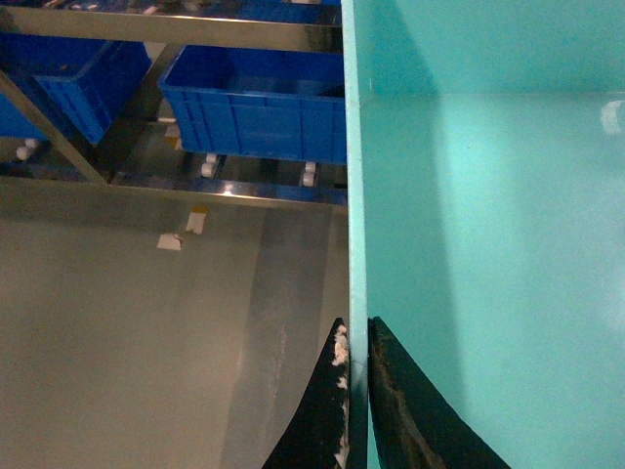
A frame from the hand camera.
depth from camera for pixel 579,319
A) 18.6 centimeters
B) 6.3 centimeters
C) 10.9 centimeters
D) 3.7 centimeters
A
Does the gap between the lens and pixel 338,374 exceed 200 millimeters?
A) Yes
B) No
B
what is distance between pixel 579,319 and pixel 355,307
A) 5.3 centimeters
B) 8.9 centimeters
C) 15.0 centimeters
C
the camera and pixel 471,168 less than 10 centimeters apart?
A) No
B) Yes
A
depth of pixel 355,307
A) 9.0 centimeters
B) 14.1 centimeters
A
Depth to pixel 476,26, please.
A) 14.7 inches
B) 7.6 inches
B
